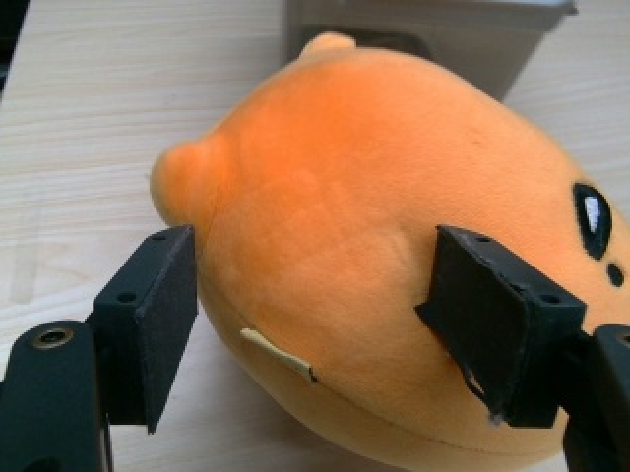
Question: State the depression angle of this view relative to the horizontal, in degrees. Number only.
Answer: 48

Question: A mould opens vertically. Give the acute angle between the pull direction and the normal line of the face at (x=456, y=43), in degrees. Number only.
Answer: 71

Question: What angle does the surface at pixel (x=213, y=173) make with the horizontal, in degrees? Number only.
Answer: 28

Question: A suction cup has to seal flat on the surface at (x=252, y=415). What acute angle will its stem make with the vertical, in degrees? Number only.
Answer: 0

